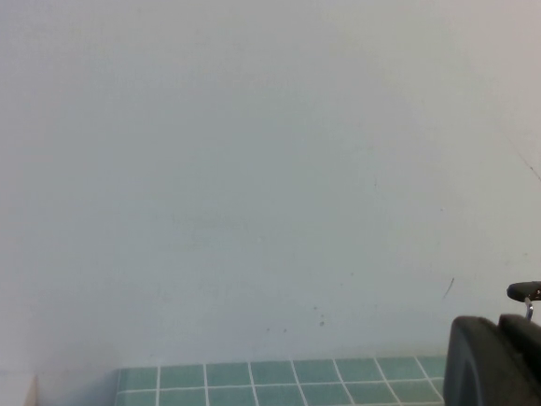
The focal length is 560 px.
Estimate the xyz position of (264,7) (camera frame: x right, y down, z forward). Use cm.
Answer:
(-0.6, -18.9, 55.3)

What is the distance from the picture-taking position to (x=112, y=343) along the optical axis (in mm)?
619

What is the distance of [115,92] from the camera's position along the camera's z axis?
0.55 metres

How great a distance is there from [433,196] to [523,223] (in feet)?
0.41

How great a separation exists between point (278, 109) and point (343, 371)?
0.31 meters

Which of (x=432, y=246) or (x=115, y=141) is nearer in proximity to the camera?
(x=115, y=141)

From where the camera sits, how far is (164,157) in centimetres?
57.5

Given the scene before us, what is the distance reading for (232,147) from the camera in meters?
0.58

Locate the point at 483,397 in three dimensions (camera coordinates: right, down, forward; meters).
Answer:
(0.031, 0.029, 0.083)

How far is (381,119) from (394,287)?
202mm

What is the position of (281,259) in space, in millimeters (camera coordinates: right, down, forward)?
(12, 63, 629)

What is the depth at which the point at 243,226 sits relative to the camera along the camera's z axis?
0.61 m

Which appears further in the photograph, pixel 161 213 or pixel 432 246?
pixel 432 246

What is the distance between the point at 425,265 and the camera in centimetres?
66.6

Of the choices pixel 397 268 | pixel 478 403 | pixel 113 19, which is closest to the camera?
pixel 478 403

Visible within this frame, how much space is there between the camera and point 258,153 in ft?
1.94

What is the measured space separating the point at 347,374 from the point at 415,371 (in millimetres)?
84

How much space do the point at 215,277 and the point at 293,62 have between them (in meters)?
0.24

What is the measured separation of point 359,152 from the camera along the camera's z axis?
0.61 meters

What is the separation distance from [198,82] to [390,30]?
0.20 m

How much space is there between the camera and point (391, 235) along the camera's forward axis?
0.65 meters

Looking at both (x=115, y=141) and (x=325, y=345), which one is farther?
(x=325, y=345)

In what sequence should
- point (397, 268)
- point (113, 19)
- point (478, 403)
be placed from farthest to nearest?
point (397, 268) → point (113, 19) → point (478, 403)
